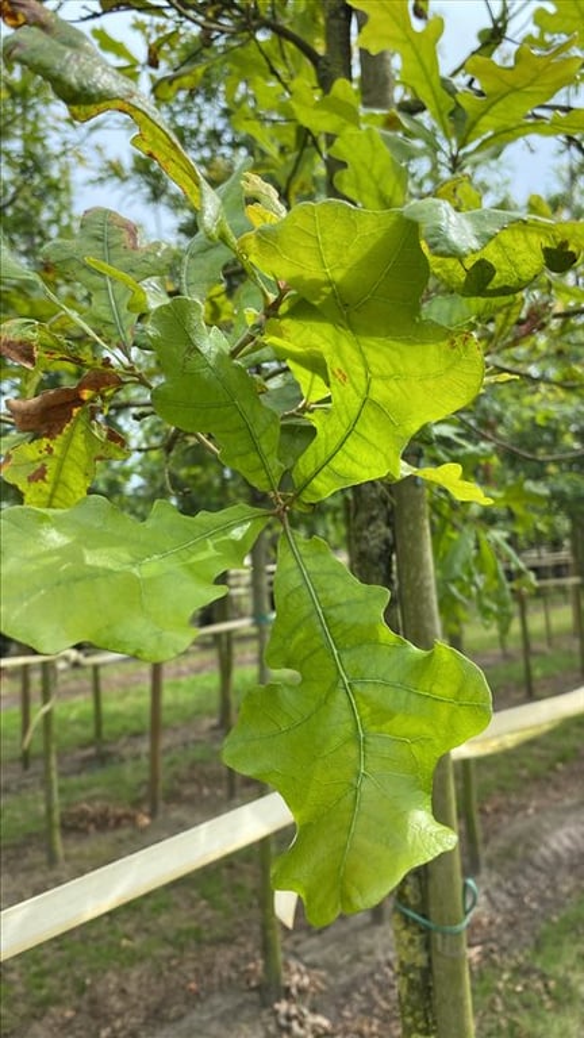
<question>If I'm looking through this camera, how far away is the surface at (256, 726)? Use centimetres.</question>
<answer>47.8 cm</answer>
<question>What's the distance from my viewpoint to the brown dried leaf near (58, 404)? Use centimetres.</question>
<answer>52.8 cm</answer>
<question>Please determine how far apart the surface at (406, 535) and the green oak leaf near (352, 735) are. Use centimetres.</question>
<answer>32.8 cm</answer>
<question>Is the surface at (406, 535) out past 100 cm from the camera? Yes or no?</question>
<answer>No</answer>
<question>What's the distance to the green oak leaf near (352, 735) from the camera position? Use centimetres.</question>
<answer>47.0 cm</answer>
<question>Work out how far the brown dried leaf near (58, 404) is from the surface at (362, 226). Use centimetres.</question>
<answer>17.9 cm</answer>
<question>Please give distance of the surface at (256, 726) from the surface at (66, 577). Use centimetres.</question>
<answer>10.8 cm</answer>
